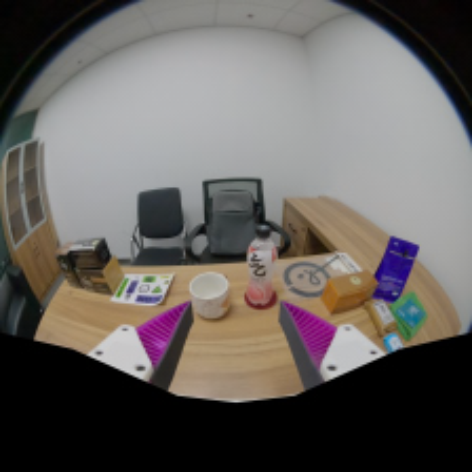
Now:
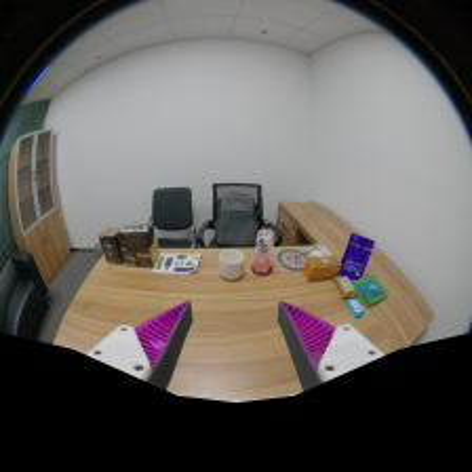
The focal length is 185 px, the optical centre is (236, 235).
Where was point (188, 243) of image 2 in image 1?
[179, 252]
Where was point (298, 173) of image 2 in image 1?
[303, 165]
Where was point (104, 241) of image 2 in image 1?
[60, 260]
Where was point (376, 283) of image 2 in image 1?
[416, 303]
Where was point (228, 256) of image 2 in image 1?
[203, 283]
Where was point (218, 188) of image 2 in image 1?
[209, 186]
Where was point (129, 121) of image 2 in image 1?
[111, 120]
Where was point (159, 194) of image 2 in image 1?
[144, 198]
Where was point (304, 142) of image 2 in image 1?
[308, 128]
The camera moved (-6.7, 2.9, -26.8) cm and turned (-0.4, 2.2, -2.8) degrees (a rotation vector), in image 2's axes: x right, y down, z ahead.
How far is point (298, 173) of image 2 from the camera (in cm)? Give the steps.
Match in image 1: (303, 165)
Lens distortion: too large to triangulate
Depth ≈ 185.1 cm
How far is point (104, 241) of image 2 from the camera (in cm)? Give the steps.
Match in image 1: (60, 260)
Lens distortion: too large to triangulate
Depth ≈ 64.2 cm
